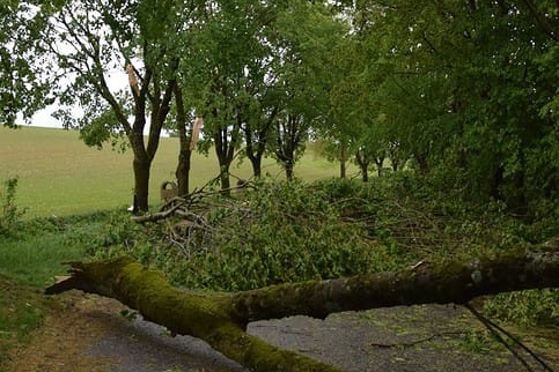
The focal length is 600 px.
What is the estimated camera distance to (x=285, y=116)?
30765mm

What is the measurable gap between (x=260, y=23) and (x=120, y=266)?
18123mm

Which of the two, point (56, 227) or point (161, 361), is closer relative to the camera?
point (161, 361)

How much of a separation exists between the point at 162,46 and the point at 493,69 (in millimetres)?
8684

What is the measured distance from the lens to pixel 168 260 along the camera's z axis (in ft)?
34.1

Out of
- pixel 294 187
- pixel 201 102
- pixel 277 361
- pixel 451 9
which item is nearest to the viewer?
pixel 277 361

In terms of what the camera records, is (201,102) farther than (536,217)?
Yes

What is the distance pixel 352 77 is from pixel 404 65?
3644 millimetres

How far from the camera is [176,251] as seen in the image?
10.7 m

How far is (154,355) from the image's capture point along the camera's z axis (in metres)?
6.65

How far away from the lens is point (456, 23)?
14.4m

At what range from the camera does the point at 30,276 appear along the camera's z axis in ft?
32.1

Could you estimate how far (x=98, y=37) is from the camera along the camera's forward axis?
1954 cm

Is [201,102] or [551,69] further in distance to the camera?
[201,102]

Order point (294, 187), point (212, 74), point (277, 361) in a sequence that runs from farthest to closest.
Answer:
point (212, 74), point (294, 187), point (277, 361)

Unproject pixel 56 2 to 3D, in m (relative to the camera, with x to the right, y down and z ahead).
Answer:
(-4.35, -3.58, 11.20)

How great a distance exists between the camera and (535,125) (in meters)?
13.6

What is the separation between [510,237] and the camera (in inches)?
470

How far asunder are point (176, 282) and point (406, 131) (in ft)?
30.8

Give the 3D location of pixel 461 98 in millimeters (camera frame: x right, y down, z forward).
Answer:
(4530, -2215, 15620)

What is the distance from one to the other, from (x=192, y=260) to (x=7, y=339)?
4.01 m

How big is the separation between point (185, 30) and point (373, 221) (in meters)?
8.03

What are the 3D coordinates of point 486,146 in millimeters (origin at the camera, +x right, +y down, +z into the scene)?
(4567, -905, 13920)
